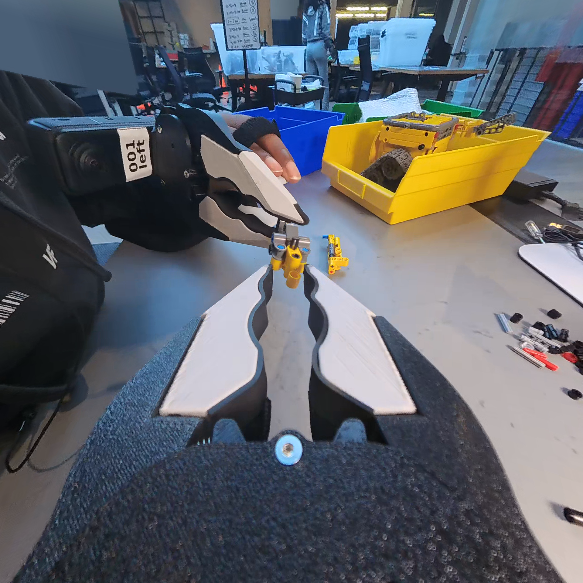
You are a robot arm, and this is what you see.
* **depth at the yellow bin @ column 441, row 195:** 0.384 metres
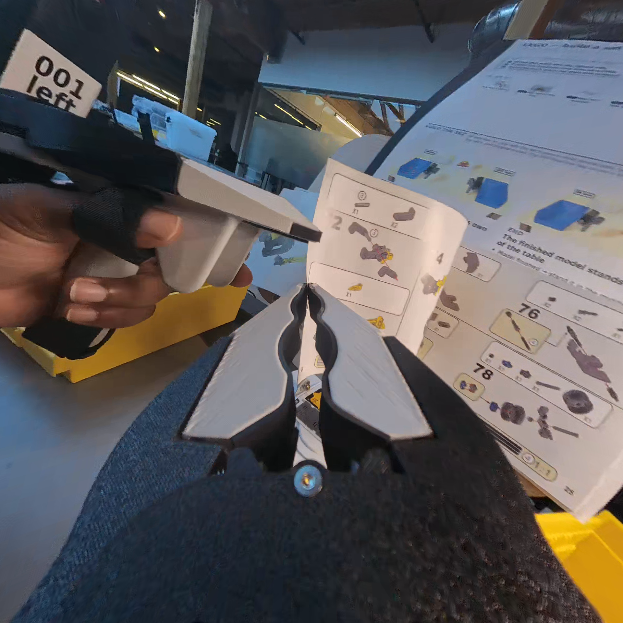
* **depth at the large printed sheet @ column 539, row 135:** 0.236 metres
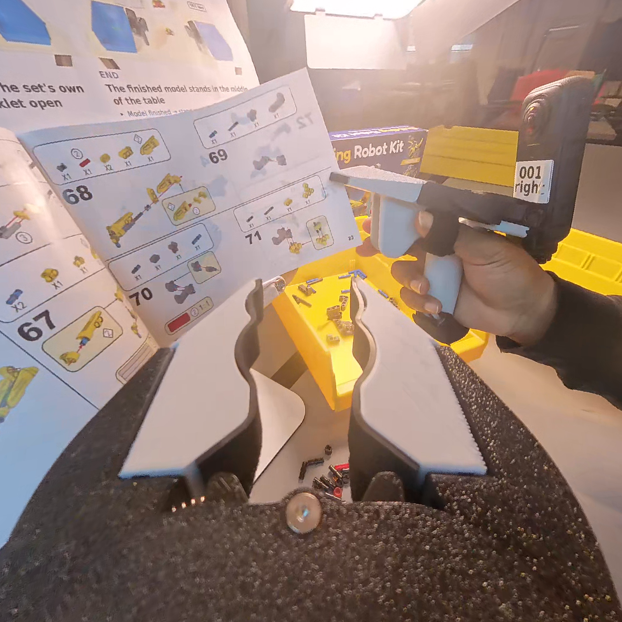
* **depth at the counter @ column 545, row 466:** 0.063 metres
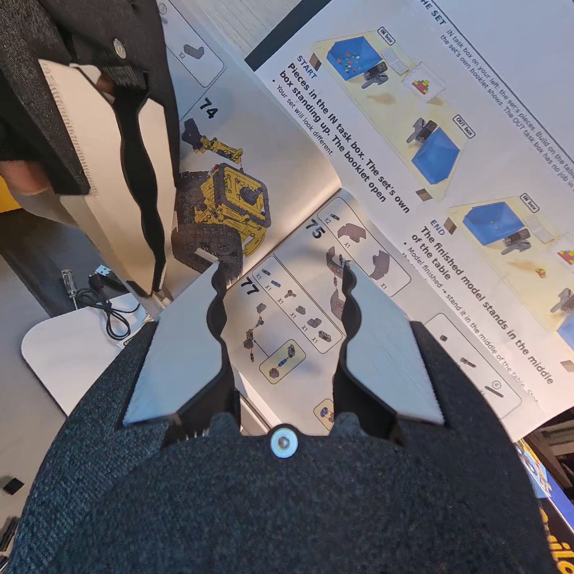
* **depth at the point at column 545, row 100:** 0.144 metres
